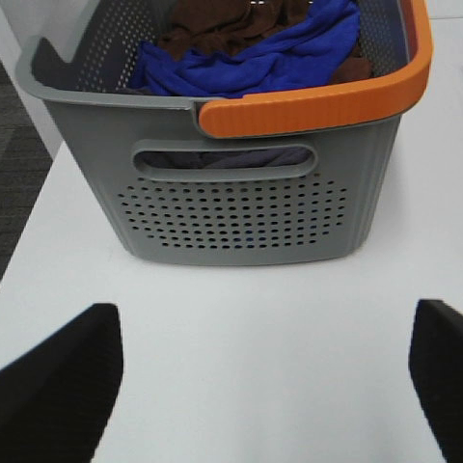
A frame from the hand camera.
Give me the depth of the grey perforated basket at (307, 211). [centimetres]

35.7 cm

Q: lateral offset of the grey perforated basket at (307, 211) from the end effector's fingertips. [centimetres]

3.5 cm to the right

